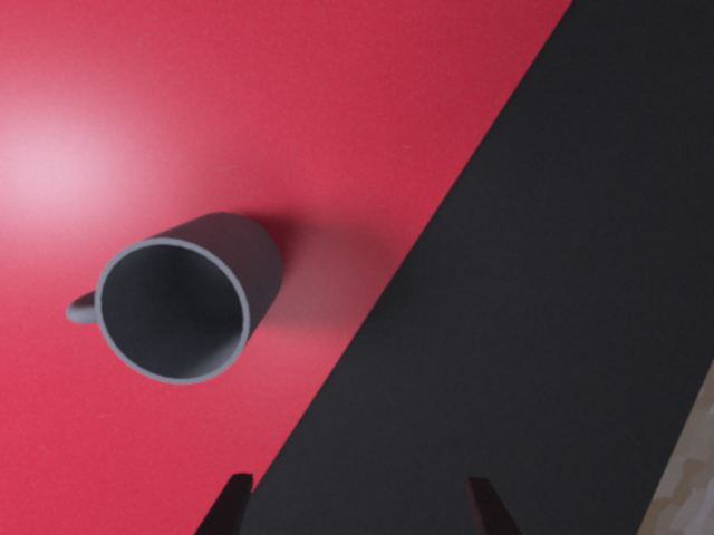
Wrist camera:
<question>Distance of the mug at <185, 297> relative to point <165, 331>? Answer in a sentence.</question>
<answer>They're about 4.2 centimeters apart.</answer>
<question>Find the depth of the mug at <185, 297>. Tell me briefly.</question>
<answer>30.5 centimeters.</answer>
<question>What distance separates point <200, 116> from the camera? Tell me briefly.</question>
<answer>27.6 centimeters from the camera.</answer>
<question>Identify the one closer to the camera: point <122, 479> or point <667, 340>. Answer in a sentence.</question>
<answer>That would be point <667, 340>.</answer>
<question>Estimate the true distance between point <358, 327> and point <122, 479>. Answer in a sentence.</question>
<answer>It comes to 23.4 centimeters.</answer>
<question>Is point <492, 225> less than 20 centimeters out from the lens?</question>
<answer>Nope</answer>
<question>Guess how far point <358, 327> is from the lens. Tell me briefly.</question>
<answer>31.1 centimeters.</answer>
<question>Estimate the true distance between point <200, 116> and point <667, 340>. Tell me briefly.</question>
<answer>~34.7 centimeters</answer>
